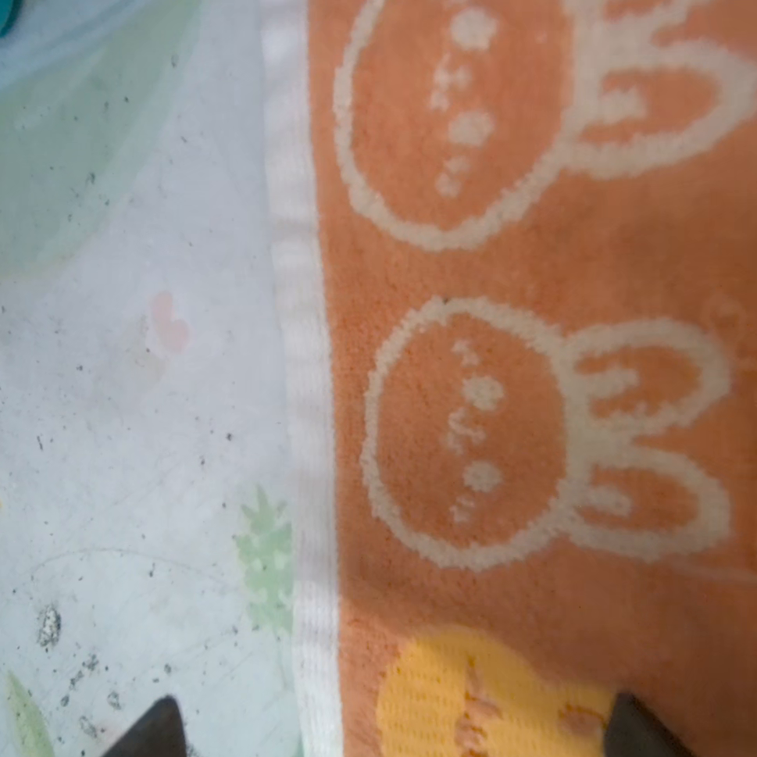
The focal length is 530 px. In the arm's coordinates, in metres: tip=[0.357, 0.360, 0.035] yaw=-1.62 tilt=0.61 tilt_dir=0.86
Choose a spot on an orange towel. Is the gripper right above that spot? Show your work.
Orange towel: pixel (719, 205)
Going straight down, the gripper lands at: (438, 667)
Offset right in the image ≈ 0.047 m
Offset up in the image ≈ 0.083 m
Image right, in the arm's axes = (cos(yaw), sin(yaw)) = (cos(-1.62), sin(-1.62)) = (-0.049, -0.999)
Image up, in the arm's axes = (-sin(yaw), cos(yaw)) = (0.999, -0.049)
Move = offset right × image right + offset up × image up = 0.047 × (-0.049, -0.999) + 0.083 × (0.999, -0.049) = (0.081, -0.051) m
New position = tip + move = (0.357, 0.360) + (0.081, -0.051) = (0.438, 0.309) m
Length of the move = √(0.081² + (-0.051)²) = 0.096 m
Lined up (within 0.02 m)? 0.096 ≥ 0.02, so no
